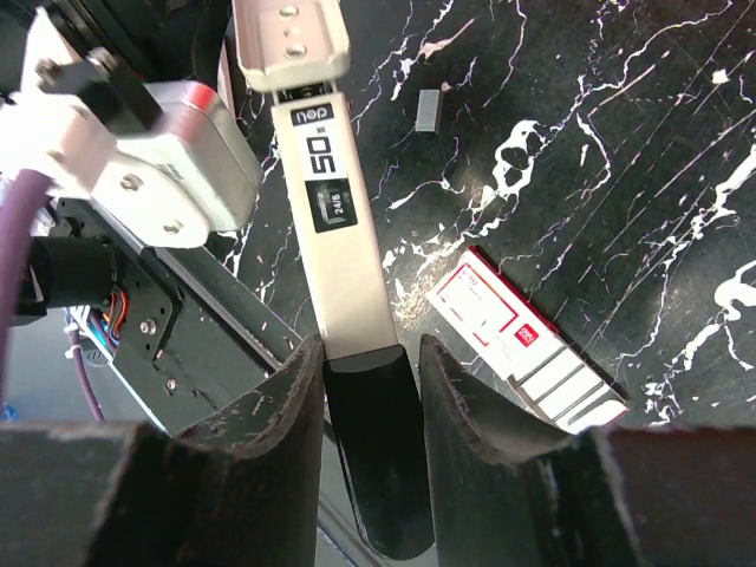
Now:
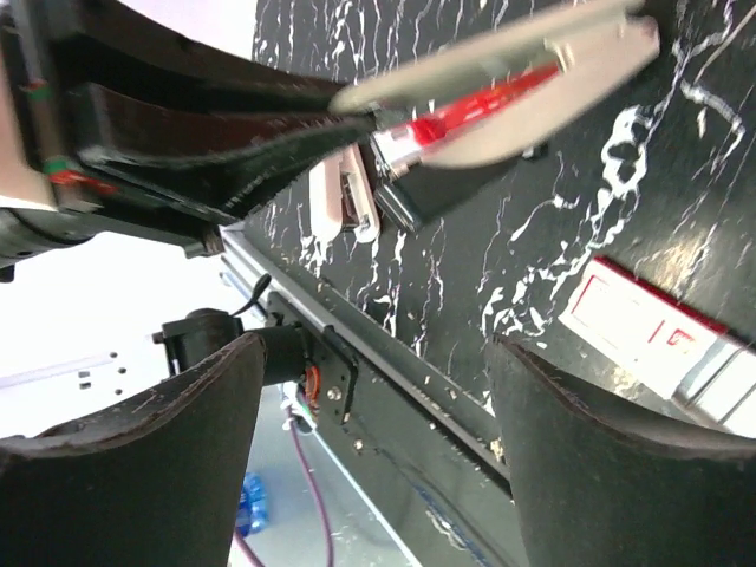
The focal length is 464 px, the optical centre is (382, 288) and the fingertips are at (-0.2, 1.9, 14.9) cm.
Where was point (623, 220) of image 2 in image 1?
[500, 218]
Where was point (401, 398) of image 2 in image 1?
[233, 342]
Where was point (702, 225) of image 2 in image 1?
[562, 241]
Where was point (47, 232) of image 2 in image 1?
out of view
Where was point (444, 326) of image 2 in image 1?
[299, 277]
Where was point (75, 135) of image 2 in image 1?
out of view
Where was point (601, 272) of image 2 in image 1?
[473, 261]
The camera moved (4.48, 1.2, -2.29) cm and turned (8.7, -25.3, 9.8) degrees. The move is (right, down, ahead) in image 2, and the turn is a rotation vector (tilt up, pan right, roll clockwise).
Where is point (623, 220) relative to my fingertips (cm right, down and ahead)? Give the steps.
Same point in image 1: (500, 218)
Lens distortion: small
Without the rotation = (500, 218) rotated by (-8.7, 25.3, -9.8) degrees = (747, 238)
Shift in x = 747 - 623 = 124 px
Pixels from centre = 747 - 382 = 365 px
Depth = (focal length * move right - pixels from centre * move ahead) / shift = (464 * 4.48 - 365 * (-2.29)) / 124 = (2078.72 - (-835.85)) / 124 = 2914.57 / 124 = 23.5 cm
Right of the camera = (x - centre x) * depth / focal length = (623 - 382) * 23.5 / 464 = 12.2 cm
Down from the camera = (y - centre y) * depth / focal length = (220 - 288) * 23.5 / 464 = -3.4 cm
From the fingertips = (right, down, depth) - fingertips = (12.2, -3.4, 23.5) - (-0.2, 1.9, 14.9) = (12.4, -5.3, 8.6) cm
Would closing now pinch that exact spot? no
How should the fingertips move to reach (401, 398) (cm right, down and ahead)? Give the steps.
Same point in image 1: (233, 342)
Lens distortion: small
Without the rotation = (233, 342) rotated by (-8.7, 25.3, -9.8) degrees = (459, 420)
Shift in x = 459 - 401 = 58 px
Pixels from centre = 459 - 382 = 77 px
Depth = (focal length * move right - pixels from centre * move ahead) / shift = (464 * 4.48 - 77 * (-2.29)) / 58 = (2078.72 - (-176.33)) / 58 = 2255.05 / 58 = 38.9 cm
Right of the camera = (x - centre x) * depth / focal length = (401 - 382) * 38.9 / 464 = 1.6 cm
Down from the camera = (y - centre y) * depth / focal length = (398 - 288) * 38.9 / 464 = 9.2 cm
From the fingertips = (right, down, depth) - fingertips = (1.6, 9.2, 38.9) - (-0.2, 1.9, 14.9) = (1.8, 7.3, 24.0) cm
Would closing now pinch that exact spot? no
